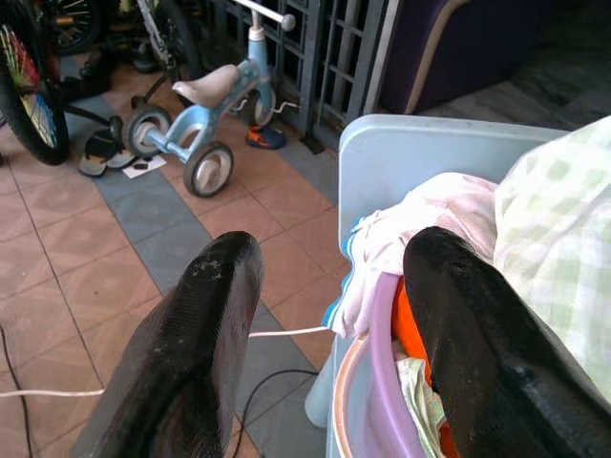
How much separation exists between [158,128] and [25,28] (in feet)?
1.460

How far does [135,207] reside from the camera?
3.669 feet

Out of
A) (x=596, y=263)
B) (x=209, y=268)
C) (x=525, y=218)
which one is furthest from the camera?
(x=525, y=218)

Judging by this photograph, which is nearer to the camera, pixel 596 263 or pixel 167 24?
pixel 596 263

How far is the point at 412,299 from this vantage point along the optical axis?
104 millimetres

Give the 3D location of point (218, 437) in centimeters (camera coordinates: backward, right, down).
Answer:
(-6.7, -1.6, 3.7)

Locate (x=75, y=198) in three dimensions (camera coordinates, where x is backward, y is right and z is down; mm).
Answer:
(-1118, -679, -87)

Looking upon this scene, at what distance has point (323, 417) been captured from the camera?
0.792 m

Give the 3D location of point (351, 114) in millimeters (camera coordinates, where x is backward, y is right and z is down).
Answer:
(-1232, 138, -367)

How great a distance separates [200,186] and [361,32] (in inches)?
25.00

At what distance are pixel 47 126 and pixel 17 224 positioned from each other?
300mm

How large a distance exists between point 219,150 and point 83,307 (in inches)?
21.04

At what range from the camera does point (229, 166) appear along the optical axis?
3.759 feet

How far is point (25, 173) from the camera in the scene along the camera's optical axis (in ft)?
3.810

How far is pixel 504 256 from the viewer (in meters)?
0.295

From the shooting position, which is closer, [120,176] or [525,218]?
[525,218]

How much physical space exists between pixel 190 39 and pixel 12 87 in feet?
1.650

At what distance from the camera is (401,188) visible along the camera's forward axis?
41.4 cm

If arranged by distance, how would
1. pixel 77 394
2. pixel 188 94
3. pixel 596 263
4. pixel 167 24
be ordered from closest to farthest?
pixel 596 263 < pixel 77 394 < pixel 188 94 < pixel 167 24

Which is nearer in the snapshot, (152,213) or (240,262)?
(240,262)

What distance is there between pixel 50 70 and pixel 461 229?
52.72 inches

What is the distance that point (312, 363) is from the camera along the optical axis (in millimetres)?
906

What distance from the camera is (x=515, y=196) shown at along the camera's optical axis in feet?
1.059
